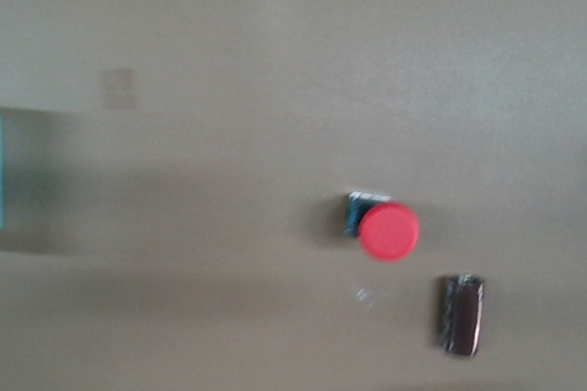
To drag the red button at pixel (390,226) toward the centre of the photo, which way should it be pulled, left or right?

left

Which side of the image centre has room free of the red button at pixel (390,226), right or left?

left

